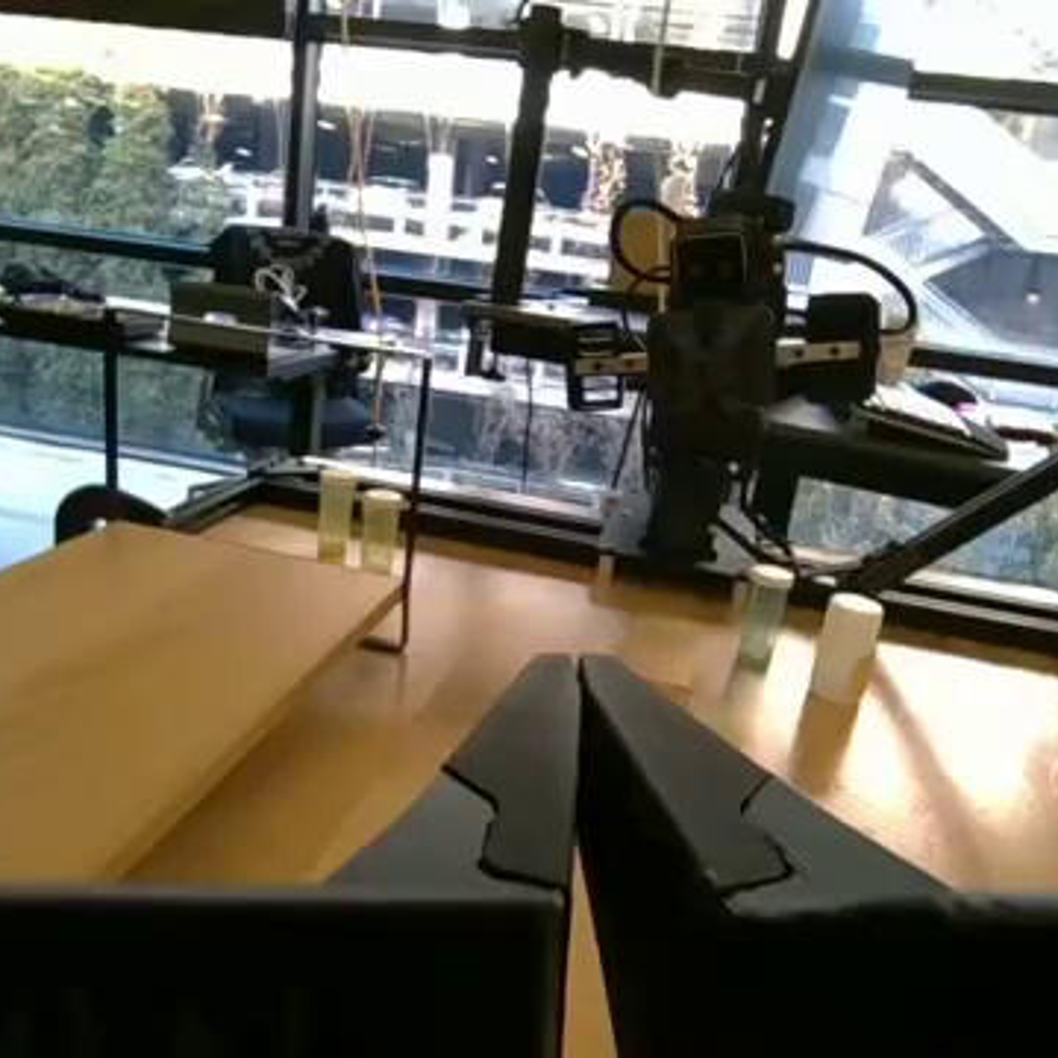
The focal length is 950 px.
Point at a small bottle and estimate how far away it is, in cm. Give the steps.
Location: (771, 577)
Edges: (758, 666), (772, 564)
Span in pixels = sqrt((772 - 758)**2 + (666 - 564)**2) = 103 px
Actual span ~ 7.2 cm
Depth = focal length * actual span / span in pixels = 950 * 7.2 / 103 = 66.4 cm
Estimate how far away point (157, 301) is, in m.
2.694
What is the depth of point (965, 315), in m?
2.743
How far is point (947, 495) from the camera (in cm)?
119.3
